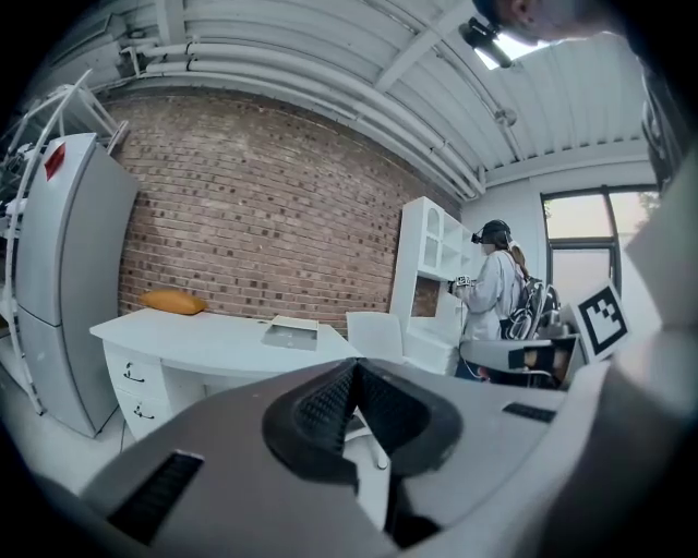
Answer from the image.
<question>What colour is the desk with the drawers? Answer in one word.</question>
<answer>White</answer>
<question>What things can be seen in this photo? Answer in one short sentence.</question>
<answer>There is a fridge, a desk, a cushion-like object, a chair, a shelving unit, a window, people and a gripper.</answer>
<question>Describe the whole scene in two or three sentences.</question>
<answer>A wide fisheye view shows a room with a brick wall, a white desk with drawers, a tall fridge on the left and a white shelving unit. A person wearing a headset and a backpack stands near the shelves by a window, and part of another person shows at the top right. The dark jaws of a gripper are in the foreground.</answer>
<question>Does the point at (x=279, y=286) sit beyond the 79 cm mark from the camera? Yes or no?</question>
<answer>yes</answer>
